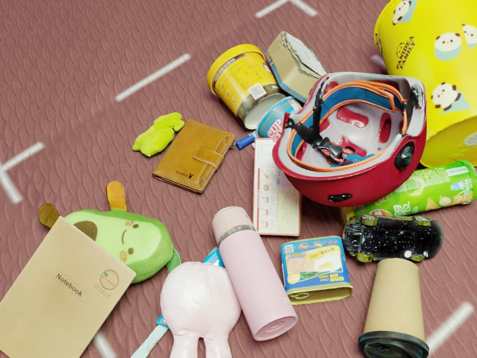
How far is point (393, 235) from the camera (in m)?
0.693
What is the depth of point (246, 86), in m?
0.800
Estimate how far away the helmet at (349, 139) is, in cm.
68.1
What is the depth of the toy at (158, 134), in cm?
86.2
